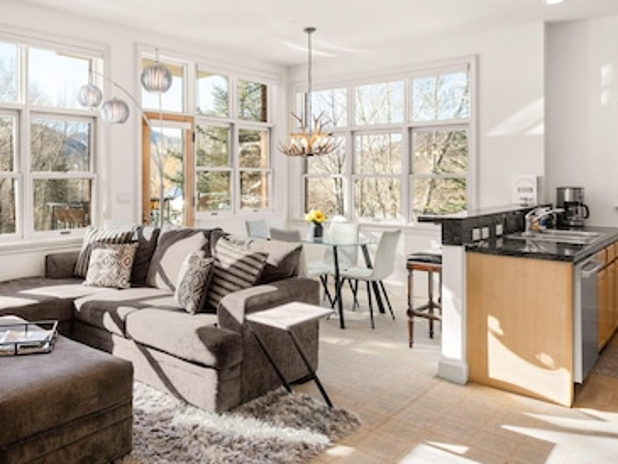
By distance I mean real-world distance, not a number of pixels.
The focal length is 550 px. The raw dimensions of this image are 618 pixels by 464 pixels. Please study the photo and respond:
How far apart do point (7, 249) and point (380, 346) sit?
3.22m

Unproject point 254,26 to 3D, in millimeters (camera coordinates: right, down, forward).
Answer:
(-557, -2094, 5498)

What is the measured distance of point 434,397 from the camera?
3.69 metres

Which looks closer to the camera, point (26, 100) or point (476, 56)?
point (26, 100)

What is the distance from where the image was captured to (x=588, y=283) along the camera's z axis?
386 centimetres

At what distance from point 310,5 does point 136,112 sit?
200 centimetres

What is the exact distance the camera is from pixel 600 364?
450cm

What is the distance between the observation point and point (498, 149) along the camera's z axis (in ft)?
19.7

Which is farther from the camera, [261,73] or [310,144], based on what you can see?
[261,73]

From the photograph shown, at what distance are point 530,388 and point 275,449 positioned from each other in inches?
70.8

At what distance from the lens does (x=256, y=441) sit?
2890mm

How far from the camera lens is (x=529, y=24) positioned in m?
5.75

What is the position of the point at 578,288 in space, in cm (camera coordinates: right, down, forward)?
(159, 33, 365)

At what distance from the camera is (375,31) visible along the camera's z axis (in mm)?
5822

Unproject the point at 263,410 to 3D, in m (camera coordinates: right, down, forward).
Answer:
(-0.28, 1.02, 3.25)

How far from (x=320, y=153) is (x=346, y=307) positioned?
1616 millimetres

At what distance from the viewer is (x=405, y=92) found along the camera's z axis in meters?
6.63

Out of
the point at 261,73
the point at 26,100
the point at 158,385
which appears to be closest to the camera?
the point at 158,385

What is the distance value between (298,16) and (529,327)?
3.36 meters

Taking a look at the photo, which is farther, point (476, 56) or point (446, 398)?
point (476, 56)

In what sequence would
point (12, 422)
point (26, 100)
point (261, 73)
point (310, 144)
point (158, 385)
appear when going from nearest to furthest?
point (12, 422)
point (158, 385)
point (26, 100)
point (310, 144)
point (261, 73)

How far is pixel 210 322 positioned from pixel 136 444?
0.84 metres

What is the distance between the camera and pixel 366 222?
7.00m
